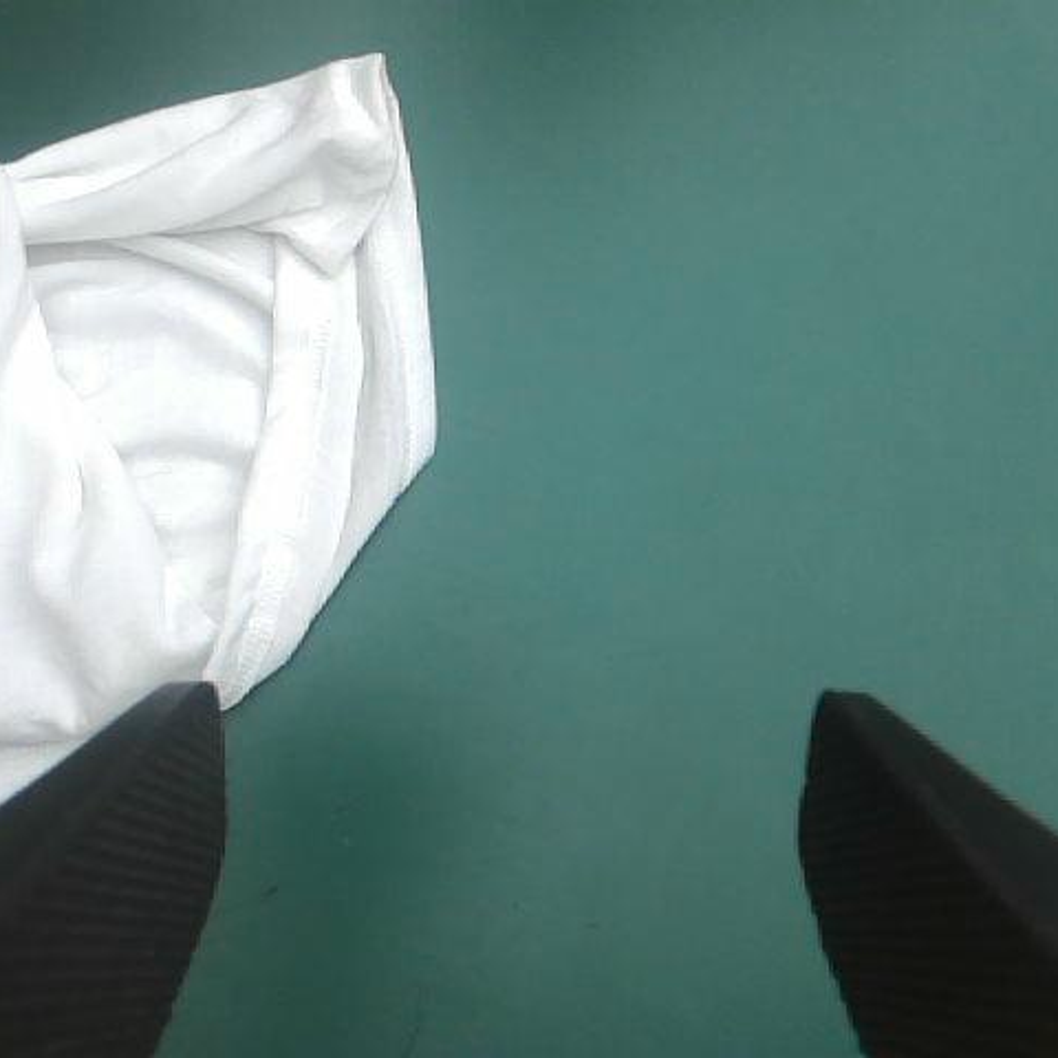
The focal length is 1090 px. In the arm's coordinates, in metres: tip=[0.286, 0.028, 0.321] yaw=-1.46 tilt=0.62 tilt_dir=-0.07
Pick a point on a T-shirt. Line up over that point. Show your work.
T-shirt: pixel (69, 488)
Where the gripper would land: (410, 753)
Gap right in the picture ≈ -0.111 m
Gap up in the picture ≈ 0.080 m
Picture right, in the arm's axes = (cos(yaw), sin(yaw)) = (cos(-1.46), sin(-1.46)) = (0.111, -0.994)
Picture up, in the arm's axes = (-sin(yaw), cos(yaw)) = (0.994, 0.111)
Move = gap right × picture right + gap up × picture up = -0.111 × (0.111, -0.994) + 0.080 × (0.994, 0.111) = (0.067, 0.119) m
Goal = tip + move = (0.286, 0.028) + (0.067, 0.119) = (0.353, 0.147) m
Distance to move = √(0.067² + 0.119²) = 0.137 m
Lined up already (within 0.02 m)? 0.137 ≥ 0.02, so no
